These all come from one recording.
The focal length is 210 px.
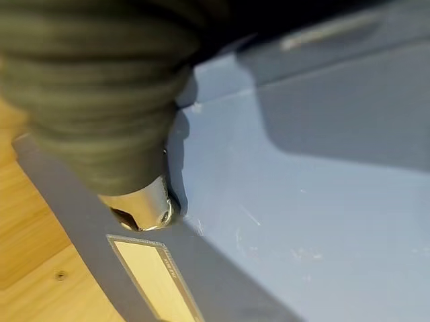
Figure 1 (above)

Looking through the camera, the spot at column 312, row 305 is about 121 millimeters away.
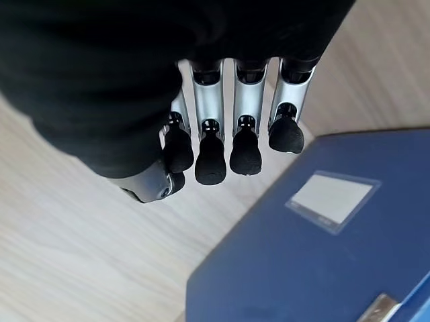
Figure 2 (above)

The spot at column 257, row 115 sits 126 millimeters from the camera.
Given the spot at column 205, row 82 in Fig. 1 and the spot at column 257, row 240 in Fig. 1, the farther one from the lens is the spot at column 257, row 240 in Fig. 1.
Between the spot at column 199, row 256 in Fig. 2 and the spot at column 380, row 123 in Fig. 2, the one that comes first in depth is the spot at column 380, row 123 in Fig. 2.
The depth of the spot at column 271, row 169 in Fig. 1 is 90 millimeters.
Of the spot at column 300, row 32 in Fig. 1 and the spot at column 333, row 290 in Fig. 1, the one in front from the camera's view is the spot at column 300, row 32 in Fig. 1.
